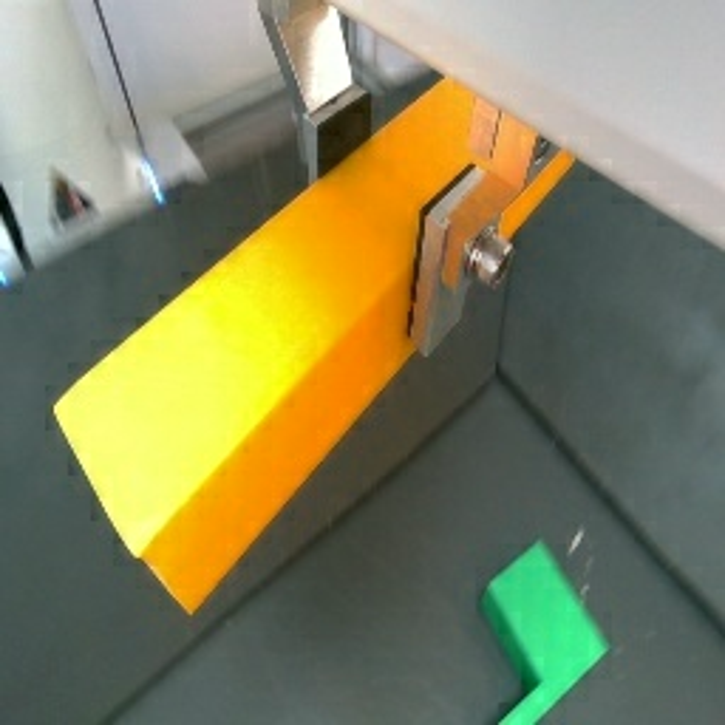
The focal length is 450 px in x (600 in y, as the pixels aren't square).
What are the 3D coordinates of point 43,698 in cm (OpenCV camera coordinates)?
(-18.4, 14.8, 26.0)

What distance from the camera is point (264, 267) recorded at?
0.424ft

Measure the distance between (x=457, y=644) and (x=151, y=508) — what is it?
0.261 metres

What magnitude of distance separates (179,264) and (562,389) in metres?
0.305

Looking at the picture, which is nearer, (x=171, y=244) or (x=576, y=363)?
(x=171, y=244)

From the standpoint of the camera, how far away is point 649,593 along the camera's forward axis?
0.312 m

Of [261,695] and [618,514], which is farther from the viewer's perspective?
[618,514]

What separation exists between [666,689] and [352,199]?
12.45 inches

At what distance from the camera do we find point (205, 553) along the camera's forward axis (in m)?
0.113

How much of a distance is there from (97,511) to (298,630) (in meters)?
0.143

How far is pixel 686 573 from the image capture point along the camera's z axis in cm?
31.0

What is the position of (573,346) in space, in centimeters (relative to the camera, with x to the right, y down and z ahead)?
(18.0, -1.2, 36.2)

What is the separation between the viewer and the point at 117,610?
0.901ft

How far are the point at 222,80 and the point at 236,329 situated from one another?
0.681 m

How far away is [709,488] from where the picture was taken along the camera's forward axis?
0.304m

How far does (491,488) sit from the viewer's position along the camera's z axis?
0.353 metres

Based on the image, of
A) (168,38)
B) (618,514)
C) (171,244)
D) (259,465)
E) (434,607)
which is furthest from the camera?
(168,38)

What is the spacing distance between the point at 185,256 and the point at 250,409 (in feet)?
0.669

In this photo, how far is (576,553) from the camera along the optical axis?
0.327 metres

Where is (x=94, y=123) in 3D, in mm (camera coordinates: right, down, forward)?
(-208, -146, 353)

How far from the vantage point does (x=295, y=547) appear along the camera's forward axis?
12.70 inches

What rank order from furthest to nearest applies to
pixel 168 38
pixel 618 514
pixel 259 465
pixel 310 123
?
pixel 168 38, pixel 618 514, pixel 310 123, pixel 259 465

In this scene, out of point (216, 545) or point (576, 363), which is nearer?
point (216, 545)
